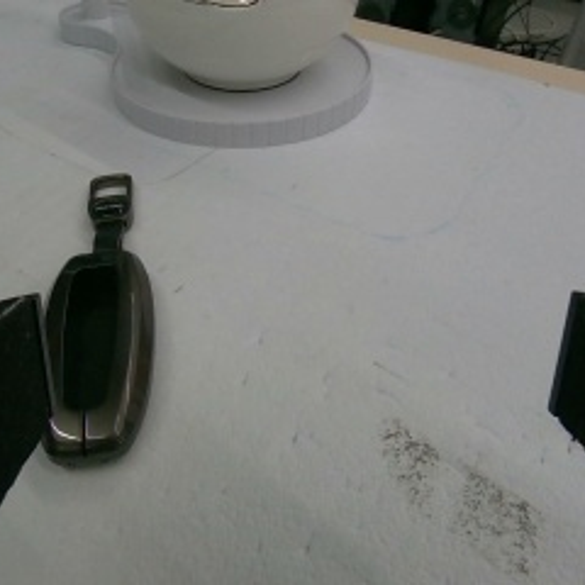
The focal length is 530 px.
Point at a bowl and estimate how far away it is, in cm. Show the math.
Location: (242, 42)
Endpoints: (149, 45), (332, 45)
Size in the image = 332 - 149 = 183 px
Actual size ≈ 10.0 cm
Distance = focal length * actual size / size in the image = 530 * 10.0 / 183 = 29.0 cm
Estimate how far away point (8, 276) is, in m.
0.223
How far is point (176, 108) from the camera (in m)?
0.294
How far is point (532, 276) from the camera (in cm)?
21.6
